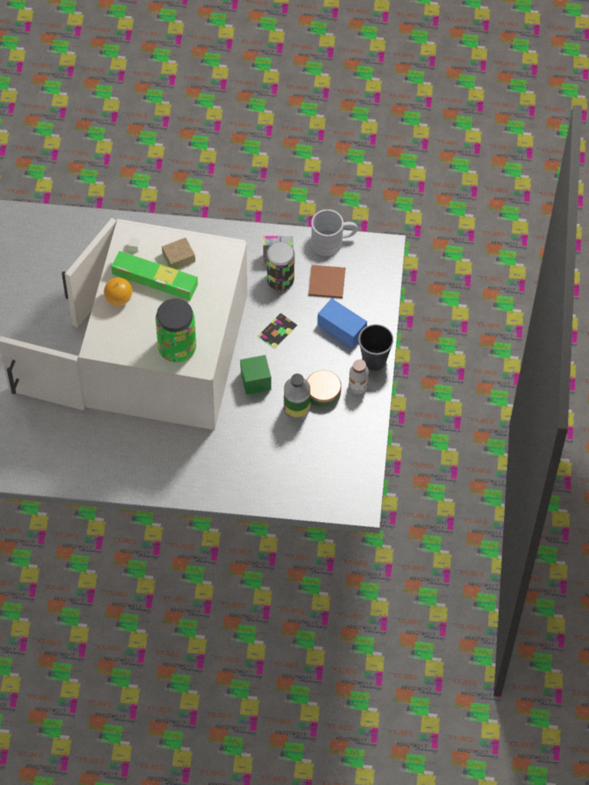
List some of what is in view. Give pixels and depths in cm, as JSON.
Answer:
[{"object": "block", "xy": [341, 322], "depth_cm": 515.4}]

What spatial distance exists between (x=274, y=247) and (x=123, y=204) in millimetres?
1393

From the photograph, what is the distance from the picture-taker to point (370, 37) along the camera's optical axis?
6780mm

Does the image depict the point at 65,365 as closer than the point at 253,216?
Yes

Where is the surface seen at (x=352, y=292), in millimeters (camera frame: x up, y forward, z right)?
(239, 5254, 139)

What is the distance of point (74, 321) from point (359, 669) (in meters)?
1.27

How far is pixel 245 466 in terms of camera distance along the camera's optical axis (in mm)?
5022

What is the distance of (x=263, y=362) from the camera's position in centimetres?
508.7

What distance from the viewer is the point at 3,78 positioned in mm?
6690

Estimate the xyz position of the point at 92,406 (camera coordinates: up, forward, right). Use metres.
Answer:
(-0.033, 5.084, -0.468)

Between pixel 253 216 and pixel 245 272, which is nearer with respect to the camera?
pixel 245 272

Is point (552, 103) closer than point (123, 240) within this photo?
No

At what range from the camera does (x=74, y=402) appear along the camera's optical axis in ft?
16.62

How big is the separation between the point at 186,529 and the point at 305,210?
1092 mm

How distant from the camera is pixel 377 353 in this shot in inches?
199.19

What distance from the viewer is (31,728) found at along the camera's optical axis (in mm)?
5668

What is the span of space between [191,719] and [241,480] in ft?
3.12

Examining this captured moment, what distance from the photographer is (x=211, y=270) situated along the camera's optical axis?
5007mm
